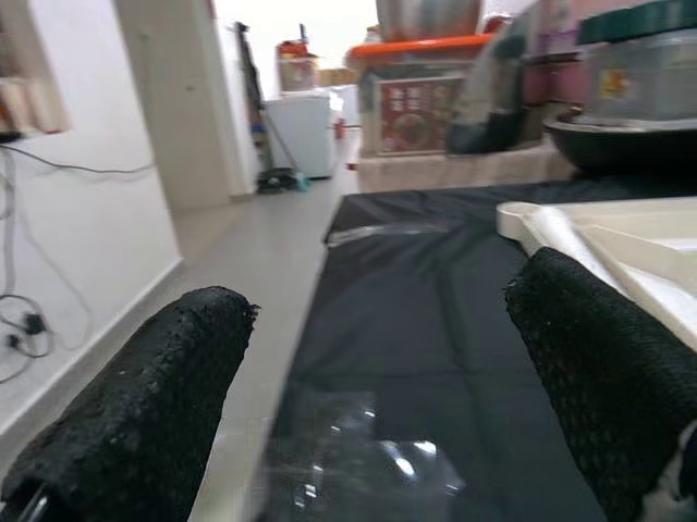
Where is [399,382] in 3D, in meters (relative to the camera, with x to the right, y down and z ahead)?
(0.038, 0.099, 0.364)

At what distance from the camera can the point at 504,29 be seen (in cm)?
105.2

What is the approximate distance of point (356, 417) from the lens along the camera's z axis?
332 millimetres

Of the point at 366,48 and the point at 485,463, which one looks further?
the point at 366,48

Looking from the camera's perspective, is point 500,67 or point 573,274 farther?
point 500,67

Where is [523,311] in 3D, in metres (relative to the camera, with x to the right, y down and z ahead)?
(0.037, 0.011, 0.097)

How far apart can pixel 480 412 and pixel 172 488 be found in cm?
29.6

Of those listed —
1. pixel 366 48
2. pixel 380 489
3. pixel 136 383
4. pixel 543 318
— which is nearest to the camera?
pixel 136 383

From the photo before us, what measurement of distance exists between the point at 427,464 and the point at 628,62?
32.80 inches

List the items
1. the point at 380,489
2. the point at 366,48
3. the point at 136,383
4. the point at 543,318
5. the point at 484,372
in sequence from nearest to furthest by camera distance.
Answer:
the point at 136,383 → the point at 543,318 → the point at 380,489 → the point at 484,372 → the point at 366,48

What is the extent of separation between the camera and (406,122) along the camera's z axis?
114.0 cm

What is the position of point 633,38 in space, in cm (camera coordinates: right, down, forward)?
(48.2, -38.3, 76.4)

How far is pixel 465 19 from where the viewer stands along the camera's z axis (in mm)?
1094

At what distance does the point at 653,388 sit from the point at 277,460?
0.933ft

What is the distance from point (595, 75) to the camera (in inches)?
35.27

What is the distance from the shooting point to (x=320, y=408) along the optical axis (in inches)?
13.53

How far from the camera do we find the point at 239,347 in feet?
0.314

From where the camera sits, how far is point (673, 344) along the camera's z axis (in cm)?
6.5

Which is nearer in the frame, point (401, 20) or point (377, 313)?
point (377, 313)

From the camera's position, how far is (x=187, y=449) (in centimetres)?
7.1

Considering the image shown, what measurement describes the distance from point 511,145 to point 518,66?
0.188 metres

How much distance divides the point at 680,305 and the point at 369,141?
0.874 meters
